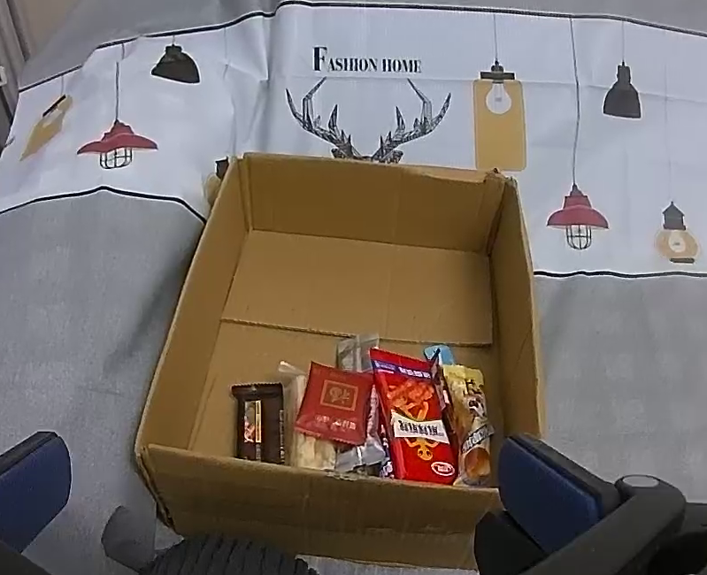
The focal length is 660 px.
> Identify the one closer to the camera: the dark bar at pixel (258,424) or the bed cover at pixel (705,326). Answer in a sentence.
Checking the dark bar at pixel (258,424) against the bed cover at pixel (705,326), the one with less depth is the dark bar.
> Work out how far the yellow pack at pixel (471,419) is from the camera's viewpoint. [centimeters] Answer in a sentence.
Measured from the camera, the yellow pack at pixel (471,419) is 54 cm away.
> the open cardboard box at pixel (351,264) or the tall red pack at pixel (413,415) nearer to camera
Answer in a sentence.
Of the tall red pack at pixel (413,415) and the open cardboard box at pixel (351,264), the one nearer the lens is the tall red pack.
